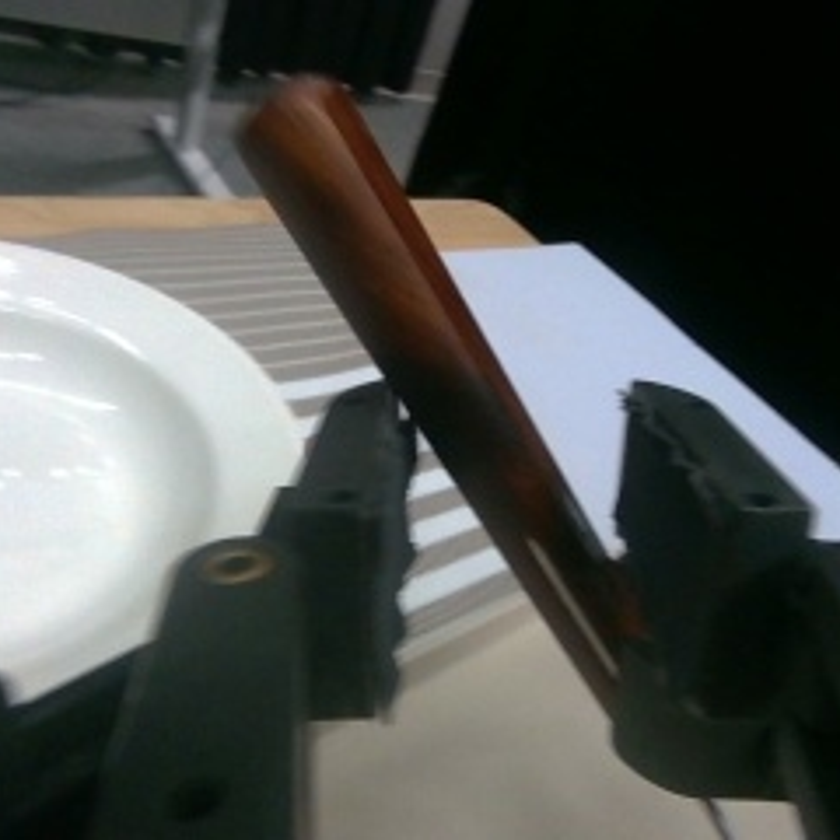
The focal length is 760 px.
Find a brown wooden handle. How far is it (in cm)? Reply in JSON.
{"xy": [306, 148], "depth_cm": 8.4}
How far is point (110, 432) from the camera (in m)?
0.276
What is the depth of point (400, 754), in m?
0.235
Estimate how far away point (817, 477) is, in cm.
46.5
